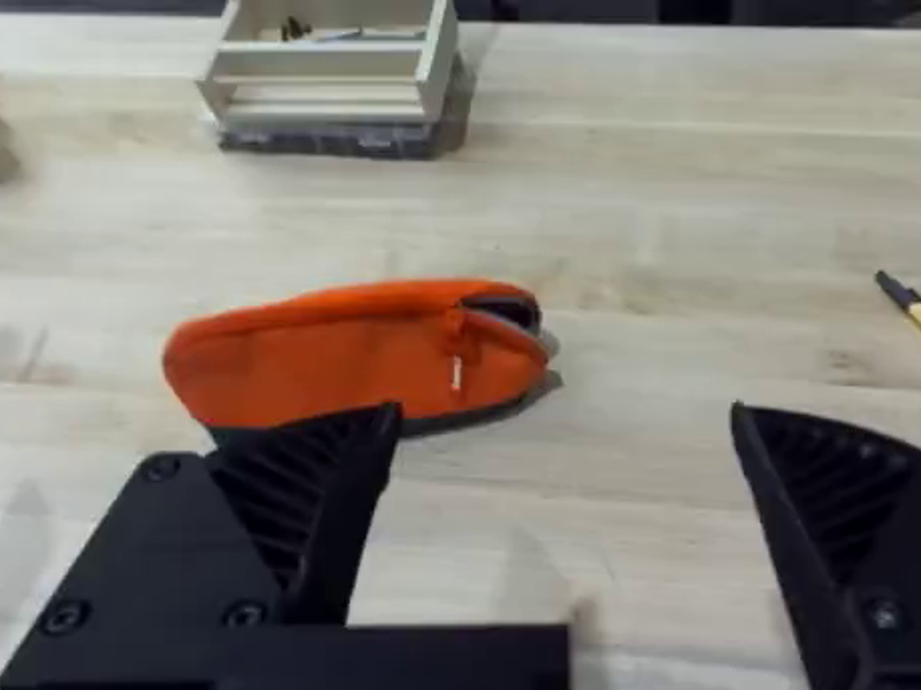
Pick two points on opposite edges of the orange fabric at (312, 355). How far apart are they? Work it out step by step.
Actual size: about 22.2 cm
Opposite edges: (163, 364), (535, 342)
Apparent size = sqrt((535 - 163)^2 + (364 - 342)^2) = 373 px
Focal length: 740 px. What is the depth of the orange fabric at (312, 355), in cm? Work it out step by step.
Distance from the camera = focal length * actual size / apparent size = 740 * 22.2 / 373 = 44.0 cm
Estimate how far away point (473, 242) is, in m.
0.565
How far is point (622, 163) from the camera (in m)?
0.595
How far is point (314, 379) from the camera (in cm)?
44.4
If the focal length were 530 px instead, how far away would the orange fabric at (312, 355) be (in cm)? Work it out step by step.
Distance from the camera = focal length * actual size / apparent size = 530 * 22.2 / 373 = 31.5 cm
